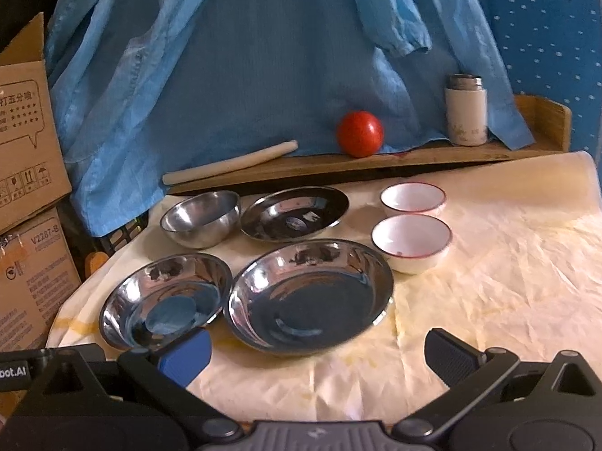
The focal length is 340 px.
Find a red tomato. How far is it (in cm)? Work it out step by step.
Location: (359, 134)
Opposite edges: (336, 136), (384, 132)
Size in pixels = √((384 − 336)² + (136 − 132)²) = 48 px
Real size ≈ 7.1 cm
Distance = focal length × real size / size in pixels = 340 × 7.1 / 48 = 50.3 cm
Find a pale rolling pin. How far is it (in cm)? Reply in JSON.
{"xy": [230, 167], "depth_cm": 52.1}
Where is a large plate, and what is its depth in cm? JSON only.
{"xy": [309, 295], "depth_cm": 33.4}
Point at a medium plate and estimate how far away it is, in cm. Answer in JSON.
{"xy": [165, 299], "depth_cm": 36.8}
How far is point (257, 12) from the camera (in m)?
0.42
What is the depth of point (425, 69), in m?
0.46
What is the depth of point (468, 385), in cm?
6.9
